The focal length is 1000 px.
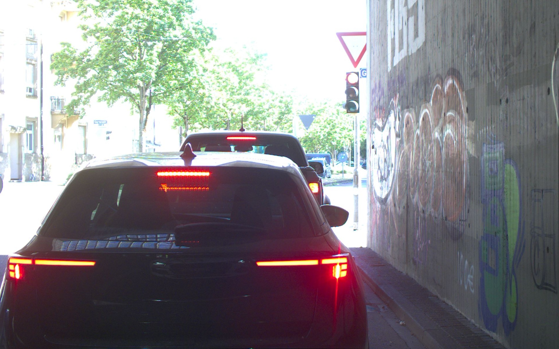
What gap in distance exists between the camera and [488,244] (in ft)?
27.1

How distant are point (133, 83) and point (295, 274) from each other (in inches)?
1982

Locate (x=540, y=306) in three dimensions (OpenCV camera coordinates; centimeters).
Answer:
(174, 89, 660)

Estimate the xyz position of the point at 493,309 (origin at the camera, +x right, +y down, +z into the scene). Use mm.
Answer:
(1732, 1104, 8014)

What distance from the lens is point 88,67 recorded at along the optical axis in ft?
182

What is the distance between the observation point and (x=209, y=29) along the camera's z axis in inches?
2219

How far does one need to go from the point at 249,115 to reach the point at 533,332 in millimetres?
72751

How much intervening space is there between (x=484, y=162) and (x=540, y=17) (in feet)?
6.22

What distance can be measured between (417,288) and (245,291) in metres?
6.90

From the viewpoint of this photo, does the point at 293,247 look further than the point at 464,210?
No

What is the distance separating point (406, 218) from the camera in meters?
12.6

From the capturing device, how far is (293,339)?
4.35m

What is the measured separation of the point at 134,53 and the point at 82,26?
6.41 m

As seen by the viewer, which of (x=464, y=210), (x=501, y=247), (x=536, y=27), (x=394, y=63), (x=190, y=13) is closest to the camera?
(x=536, y=27)

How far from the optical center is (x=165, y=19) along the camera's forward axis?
53886 mm

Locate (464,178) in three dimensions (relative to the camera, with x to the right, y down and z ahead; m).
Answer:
(1.73, 0.07, 9.22)

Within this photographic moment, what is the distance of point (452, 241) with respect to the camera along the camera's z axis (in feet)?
31.9

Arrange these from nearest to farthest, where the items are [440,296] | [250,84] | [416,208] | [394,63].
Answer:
[440,296] < [416,208] < [394,63] < [250,84]

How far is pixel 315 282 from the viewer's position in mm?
4407

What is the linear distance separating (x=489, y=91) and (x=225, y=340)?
4.54 m

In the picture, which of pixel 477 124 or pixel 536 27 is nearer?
pixel 536 27

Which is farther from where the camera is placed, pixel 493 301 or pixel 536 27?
pixel 493 301

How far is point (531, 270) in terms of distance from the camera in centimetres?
689
